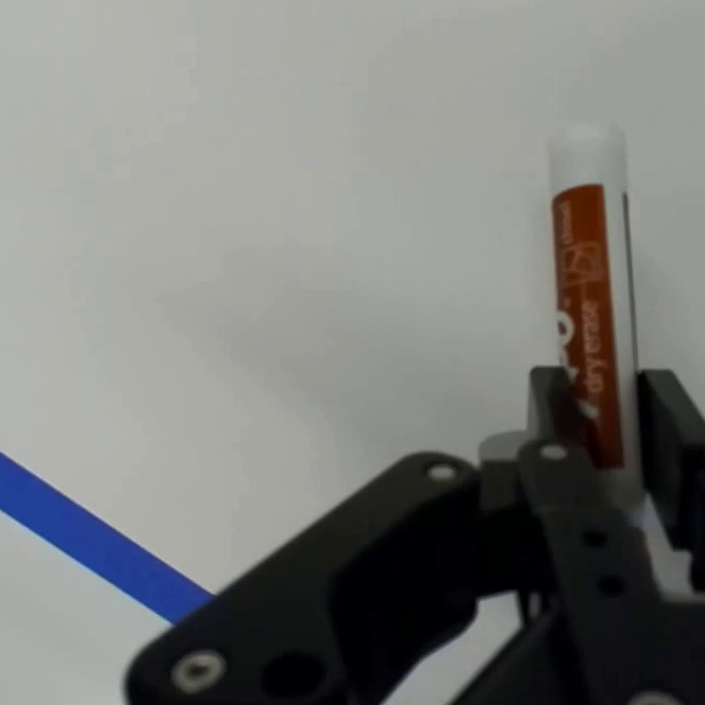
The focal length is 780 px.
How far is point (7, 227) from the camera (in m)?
0.276
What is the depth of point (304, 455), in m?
0.291
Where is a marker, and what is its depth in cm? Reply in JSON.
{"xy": [610, 340], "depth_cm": 16.4}
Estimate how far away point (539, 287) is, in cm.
26.5
